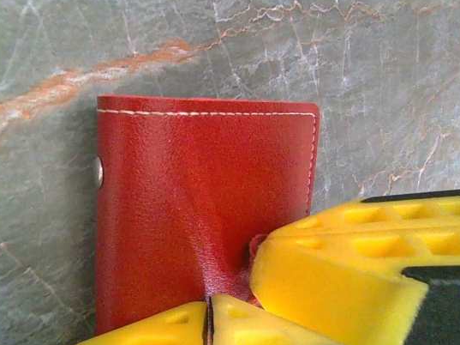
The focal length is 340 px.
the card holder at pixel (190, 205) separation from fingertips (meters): 0.033
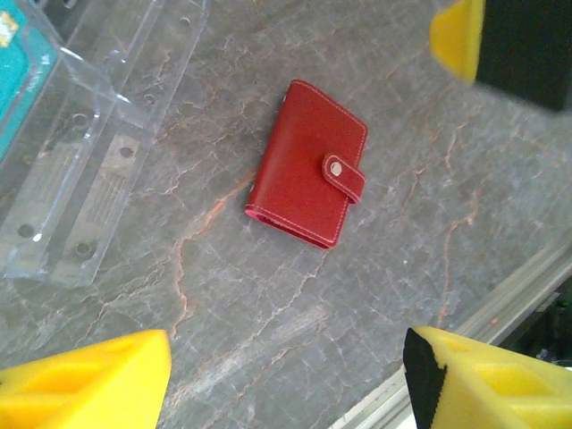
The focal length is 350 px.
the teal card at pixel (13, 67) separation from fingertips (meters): 0.149
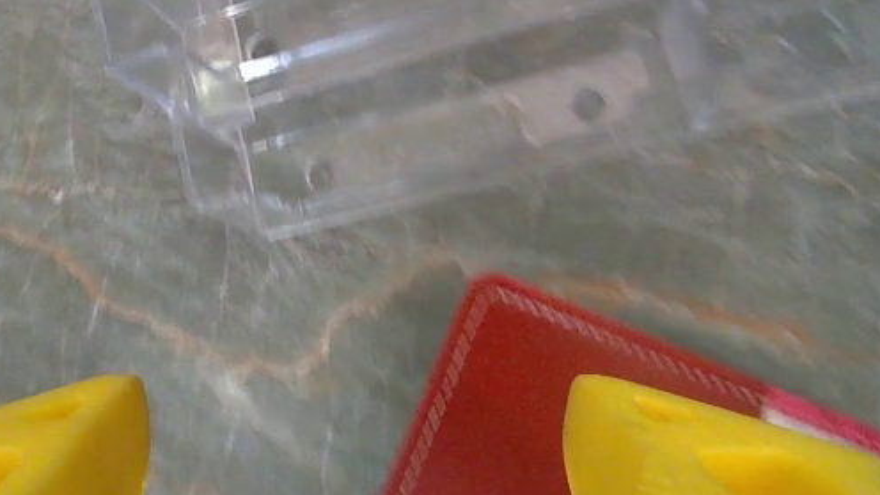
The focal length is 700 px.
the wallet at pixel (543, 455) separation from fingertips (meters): 0.051
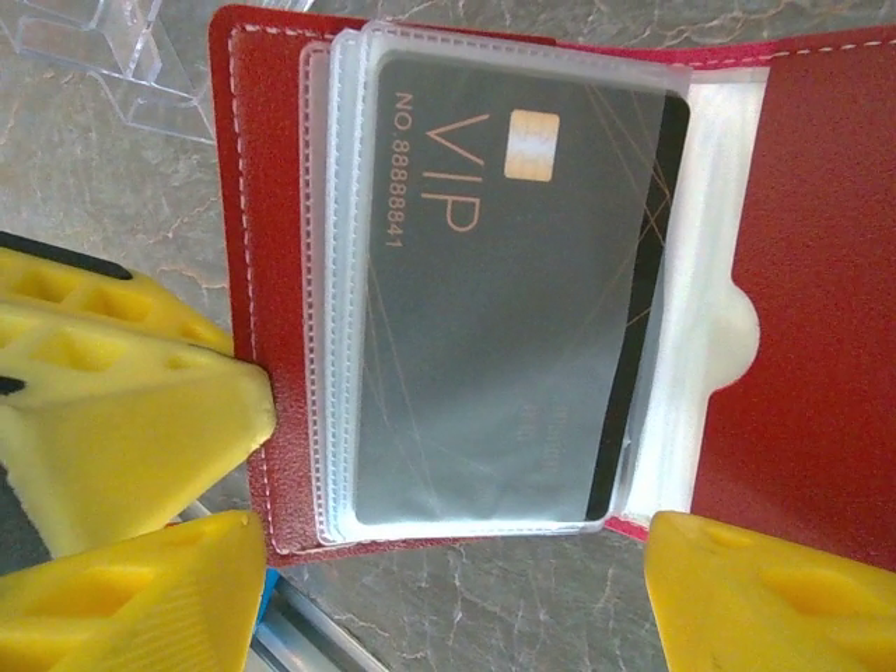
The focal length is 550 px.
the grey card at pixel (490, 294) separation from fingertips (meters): 0.042
